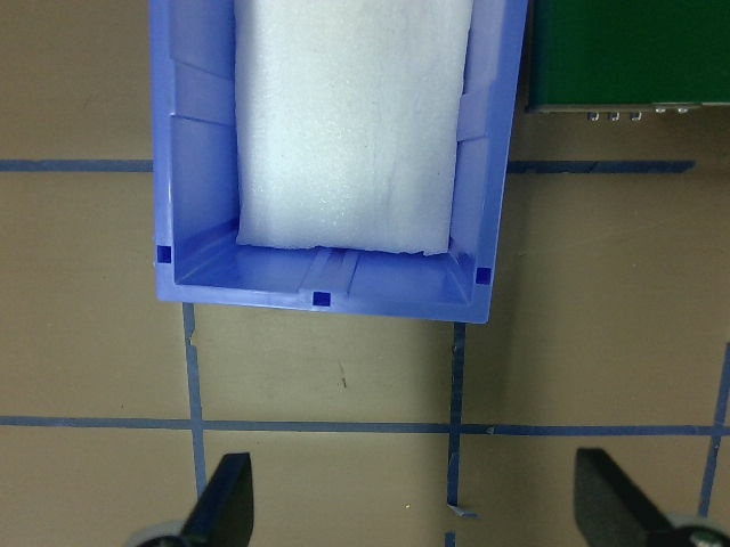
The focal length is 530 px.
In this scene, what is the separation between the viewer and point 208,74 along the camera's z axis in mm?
337

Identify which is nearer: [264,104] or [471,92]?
[471,92]

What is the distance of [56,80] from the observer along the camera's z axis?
1.376 feet

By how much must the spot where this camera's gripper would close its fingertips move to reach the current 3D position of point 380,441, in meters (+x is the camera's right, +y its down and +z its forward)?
(-0.001, 0.097, 0.331)

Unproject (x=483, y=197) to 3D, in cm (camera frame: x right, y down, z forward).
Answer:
(6.6, -4.5, 30.5)

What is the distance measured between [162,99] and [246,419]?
0.997 ft

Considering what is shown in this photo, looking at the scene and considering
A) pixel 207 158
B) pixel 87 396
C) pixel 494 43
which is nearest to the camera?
pixel 494 43

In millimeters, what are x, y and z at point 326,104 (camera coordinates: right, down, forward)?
(-30, -124, 383)

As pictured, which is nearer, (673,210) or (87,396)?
(673,210)

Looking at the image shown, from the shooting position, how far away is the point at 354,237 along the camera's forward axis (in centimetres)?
40.7

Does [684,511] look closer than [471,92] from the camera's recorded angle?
No

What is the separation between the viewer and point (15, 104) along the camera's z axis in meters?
0.425

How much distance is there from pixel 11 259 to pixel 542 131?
459 millimetres

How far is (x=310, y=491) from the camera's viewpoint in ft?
1.658

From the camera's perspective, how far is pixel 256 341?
469 mm

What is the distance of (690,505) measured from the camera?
50.2cm

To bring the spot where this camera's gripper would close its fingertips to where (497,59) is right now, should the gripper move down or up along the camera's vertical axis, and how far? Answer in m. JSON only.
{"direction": "up", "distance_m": 0.177}

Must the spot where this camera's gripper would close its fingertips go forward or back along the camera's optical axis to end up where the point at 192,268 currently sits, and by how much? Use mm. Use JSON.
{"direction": "forward", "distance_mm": 177}

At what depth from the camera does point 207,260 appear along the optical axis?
1.178 ft

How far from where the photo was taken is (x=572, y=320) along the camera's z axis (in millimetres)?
460

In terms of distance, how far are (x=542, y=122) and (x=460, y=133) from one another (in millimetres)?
92

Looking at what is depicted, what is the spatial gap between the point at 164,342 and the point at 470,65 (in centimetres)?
34.1

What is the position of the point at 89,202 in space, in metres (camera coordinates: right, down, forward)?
(-0.233, -0.061, 0.442)

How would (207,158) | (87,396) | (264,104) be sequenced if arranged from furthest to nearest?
(87,396)
(264,104)
(207,158)

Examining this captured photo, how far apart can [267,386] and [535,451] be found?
255mm

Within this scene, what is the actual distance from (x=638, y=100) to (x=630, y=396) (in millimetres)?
264

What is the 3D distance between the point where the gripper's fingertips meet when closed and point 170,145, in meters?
0.226
